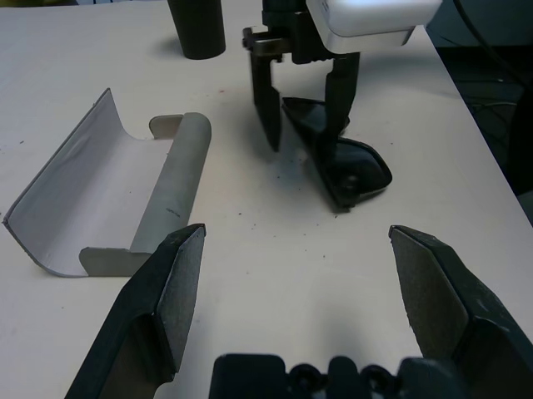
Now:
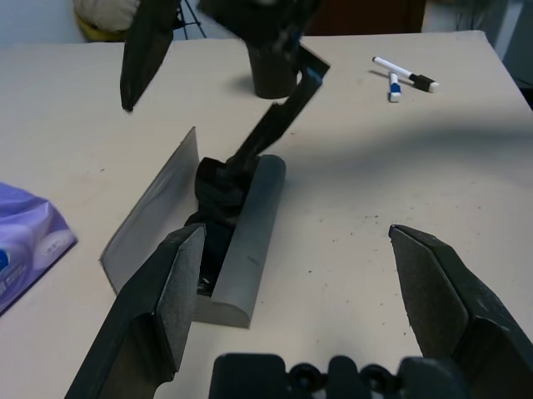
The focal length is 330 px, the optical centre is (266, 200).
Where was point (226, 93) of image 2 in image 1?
[152, 56]
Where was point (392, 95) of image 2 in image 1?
hidden
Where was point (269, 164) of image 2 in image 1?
[193, 122]
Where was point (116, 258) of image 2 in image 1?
[25, 221]
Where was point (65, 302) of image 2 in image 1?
out of view
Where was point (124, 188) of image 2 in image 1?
[42, 157]
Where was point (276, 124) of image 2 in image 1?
moved
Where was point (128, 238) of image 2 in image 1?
[40, 200]
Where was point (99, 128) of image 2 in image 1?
[11, 98]
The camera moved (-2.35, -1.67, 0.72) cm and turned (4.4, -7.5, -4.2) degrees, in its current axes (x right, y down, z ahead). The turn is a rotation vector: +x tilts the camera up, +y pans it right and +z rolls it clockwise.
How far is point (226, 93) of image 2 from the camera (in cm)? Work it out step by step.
In image 1: (152, 56)
Lens distortion: small
With the camera's turn undone = (152, 56) rotated by (-4.4, 7.5, 4.2) degrees = (210, 84)
Shift in x = 210 - 226 = -16 px
Pixels from centre = 210 - 266 = -56 px
Depth = (focal length * move right - pixels from centre * move ahead) / shift = (330 * (-2.35) - (-56) * 0.72) / (-16) = (-775.5 - (-40.32)) / (-16) = -735.18 / (-16) = 45.9 cm
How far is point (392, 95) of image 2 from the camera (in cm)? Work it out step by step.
In image 1: hidden, so can't triangulate
Depth by eye: about 38.6 cm
